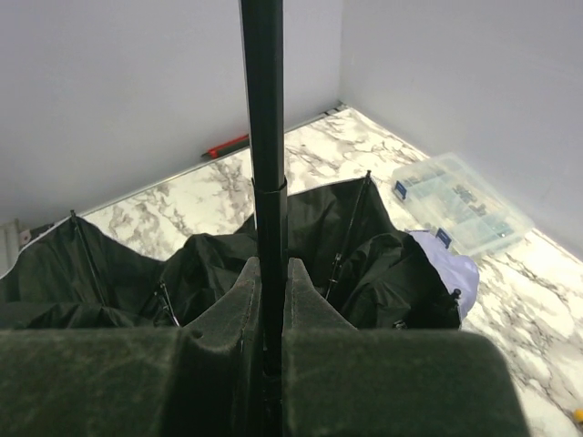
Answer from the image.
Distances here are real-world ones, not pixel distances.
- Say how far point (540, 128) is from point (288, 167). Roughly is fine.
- 17 inches
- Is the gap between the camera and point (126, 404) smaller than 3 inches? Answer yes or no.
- yes
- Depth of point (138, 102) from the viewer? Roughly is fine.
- 25 inches
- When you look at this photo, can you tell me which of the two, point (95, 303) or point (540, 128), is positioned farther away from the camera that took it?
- point (540, 128)
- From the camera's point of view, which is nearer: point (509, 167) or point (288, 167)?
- point (509, 167)
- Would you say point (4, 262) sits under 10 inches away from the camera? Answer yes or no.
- no
